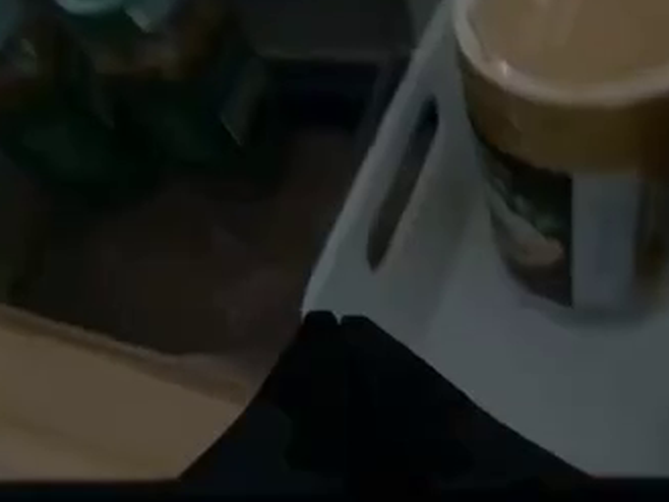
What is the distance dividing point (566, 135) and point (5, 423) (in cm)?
25.1

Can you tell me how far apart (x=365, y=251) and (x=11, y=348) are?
19.7 centimetres

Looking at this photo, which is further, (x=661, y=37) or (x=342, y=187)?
(x=342, y=187)

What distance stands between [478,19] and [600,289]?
3.73 inches

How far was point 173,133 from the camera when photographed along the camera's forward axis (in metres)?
0.24

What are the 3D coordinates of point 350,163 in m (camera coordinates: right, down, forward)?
(0.006, -0.038, 0.283)

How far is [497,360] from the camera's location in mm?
227

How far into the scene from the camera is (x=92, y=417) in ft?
0.87

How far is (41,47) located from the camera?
23.2 cm

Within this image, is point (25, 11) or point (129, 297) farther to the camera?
point (129, 297)

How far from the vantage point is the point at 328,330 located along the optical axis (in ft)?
0.32

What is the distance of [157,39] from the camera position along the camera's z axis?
0.21 metres

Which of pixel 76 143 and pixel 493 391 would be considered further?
pixel 76 143

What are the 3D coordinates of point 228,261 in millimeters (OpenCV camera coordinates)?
(-46, 4, 281)

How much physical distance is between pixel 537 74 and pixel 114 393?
0.21m

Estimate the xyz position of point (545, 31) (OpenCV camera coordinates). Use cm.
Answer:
(4.6, -4.8, 14.5)

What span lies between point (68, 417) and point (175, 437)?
0.173ft

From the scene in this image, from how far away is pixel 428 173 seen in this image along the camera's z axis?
0.679 feet

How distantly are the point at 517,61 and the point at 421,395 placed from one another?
3.68 inches

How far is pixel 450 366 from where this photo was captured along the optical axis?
23.1cm

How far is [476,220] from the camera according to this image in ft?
0.83

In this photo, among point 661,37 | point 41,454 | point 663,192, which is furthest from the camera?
point 41,454

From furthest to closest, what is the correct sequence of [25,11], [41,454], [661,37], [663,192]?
1. [41,454]
2. [25,11]
3. [663,192]
4. [661,37]
